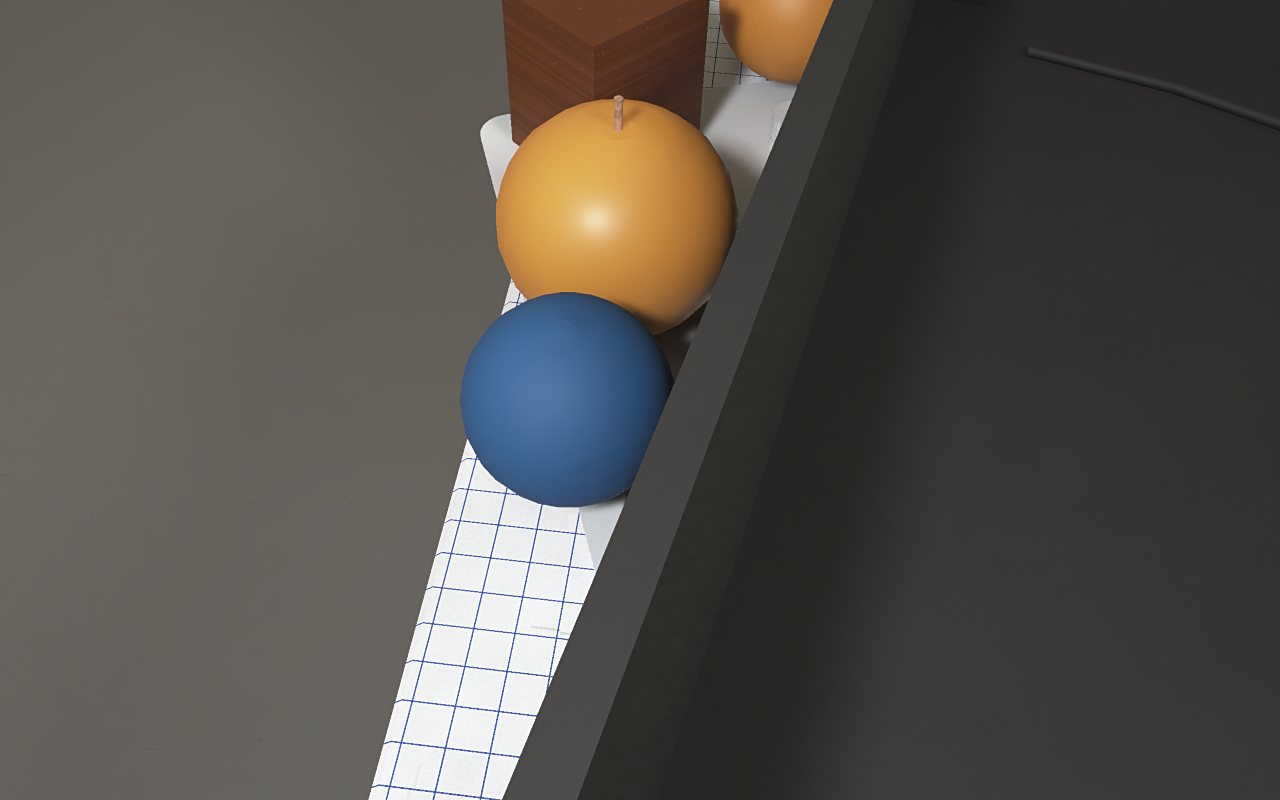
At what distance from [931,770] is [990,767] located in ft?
0.047

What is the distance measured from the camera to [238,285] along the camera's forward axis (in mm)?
1526

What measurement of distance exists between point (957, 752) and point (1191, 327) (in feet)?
0.576

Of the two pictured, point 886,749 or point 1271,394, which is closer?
point 886,749

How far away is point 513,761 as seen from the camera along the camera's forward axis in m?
0.271

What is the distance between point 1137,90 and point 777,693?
30.7 cm

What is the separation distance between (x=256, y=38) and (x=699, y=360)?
1.931m

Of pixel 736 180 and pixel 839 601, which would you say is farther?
pixel 736 180

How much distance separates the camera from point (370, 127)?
1.758 metres

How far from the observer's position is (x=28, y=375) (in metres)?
1.414

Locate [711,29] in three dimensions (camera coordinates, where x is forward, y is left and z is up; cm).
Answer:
(47.8, -3.0, 15.6)

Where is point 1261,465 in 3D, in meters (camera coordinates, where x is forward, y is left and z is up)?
(0.330, -0.180, -0.019)

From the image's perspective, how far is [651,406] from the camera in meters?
0.287

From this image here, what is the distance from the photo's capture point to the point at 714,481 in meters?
0.204

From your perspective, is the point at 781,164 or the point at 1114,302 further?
the point at 1114,302

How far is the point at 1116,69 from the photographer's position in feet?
1.487

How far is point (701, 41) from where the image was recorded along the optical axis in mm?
391
